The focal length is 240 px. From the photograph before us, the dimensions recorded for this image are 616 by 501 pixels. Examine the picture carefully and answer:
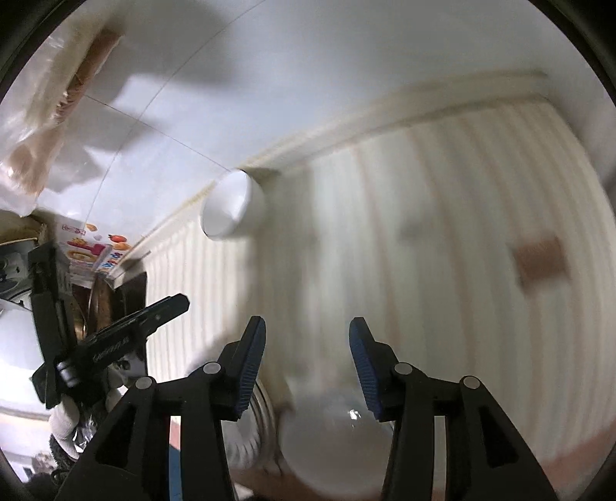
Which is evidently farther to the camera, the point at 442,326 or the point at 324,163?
the point at 324,163

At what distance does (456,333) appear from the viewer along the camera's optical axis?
19.9 centimetres

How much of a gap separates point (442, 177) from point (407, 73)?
131 mm

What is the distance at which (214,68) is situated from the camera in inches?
6.84

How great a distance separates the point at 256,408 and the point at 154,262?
504mm

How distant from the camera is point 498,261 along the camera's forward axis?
0.187 meters

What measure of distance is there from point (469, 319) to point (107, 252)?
925 millimetres

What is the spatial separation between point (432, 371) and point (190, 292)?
1.426 feet

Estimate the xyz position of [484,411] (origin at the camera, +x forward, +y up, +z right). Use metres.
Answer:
(0.050, -0.049, 0.057)

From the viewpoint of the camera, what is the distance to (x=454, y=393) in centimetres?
6.2

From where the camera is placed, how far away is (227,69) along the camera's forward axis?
17.9cm

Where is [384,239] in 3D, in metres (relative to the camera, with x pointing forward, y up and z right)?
(0.259, 0.025, 0.086)

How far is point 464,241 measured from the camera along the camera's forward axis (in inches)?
8.30

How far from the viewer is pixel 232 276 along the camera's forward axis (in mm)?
374

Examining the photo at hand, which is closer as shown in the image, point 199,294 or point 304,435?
point 304,435

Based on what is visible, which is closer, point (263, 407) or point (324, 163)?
point (263, 407)

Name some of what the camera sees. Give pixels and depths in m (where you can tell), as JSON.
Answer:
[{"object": "white plate", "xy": [331, 442], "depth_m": 0.235}, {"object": "plastic bag", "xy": [46, 115]}, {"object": "mat", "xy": [443, 269], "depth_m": 0.219}, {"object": "ridged plate", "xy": [250, 431], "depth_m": 0.260}, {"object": "colourful carton", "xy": [92, 250]}]

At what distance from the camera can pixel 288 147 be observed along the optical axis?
310 millimetres
